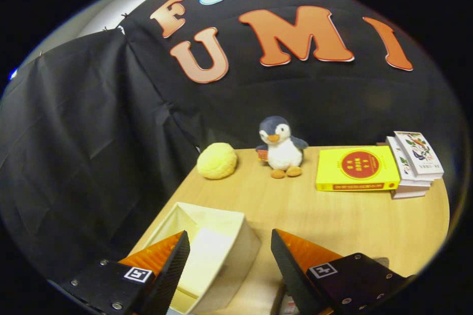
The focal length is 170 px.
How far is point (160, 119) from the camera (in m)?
0.93
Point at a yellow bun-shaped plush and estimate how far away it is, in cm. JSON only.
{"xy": [218, 157], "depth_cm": 59.2}
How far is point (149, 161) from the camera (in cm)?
97.5
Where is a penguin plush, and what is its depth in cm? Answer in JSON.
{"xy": [283, 145], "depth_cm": 48.8}
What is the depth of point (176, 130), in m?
1.00
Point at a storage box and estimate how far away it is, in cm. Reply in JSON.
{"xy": [236, 253], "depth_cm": 25.1}
